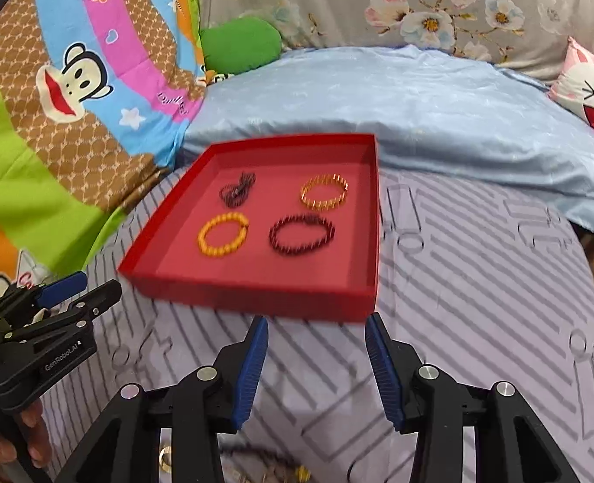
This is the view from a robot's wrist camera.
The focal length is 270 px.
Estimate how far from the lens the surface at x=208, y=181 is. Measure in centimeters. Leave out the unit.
37.4
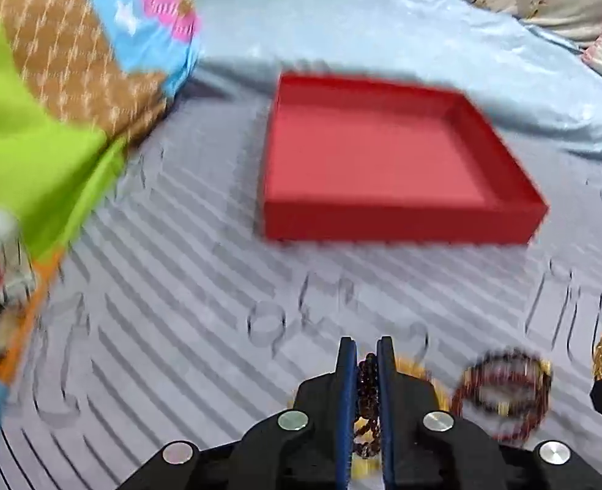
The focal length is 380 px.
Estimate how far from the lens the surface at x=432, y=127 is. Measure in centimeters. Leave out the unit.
44.6
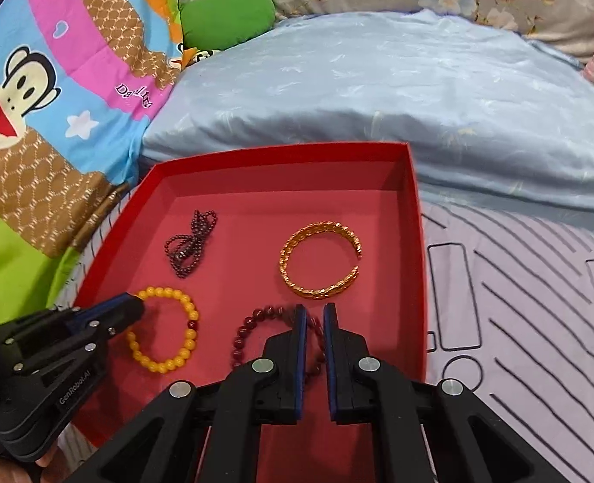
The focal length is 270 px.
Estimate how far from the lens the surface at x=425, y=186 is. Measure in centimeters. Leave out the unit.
26.7
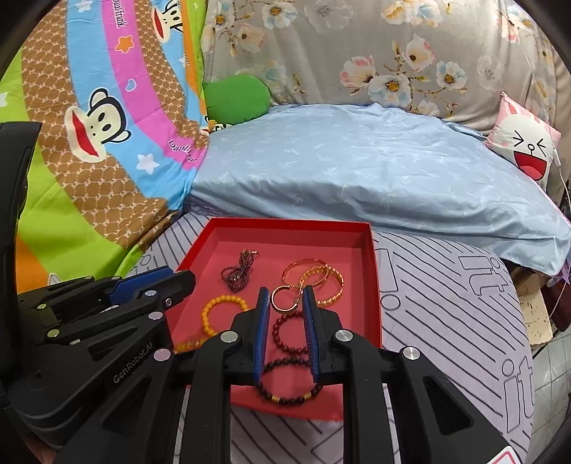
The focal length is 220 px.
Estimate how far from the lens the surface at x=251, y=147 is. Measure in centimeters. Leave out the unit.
59.5
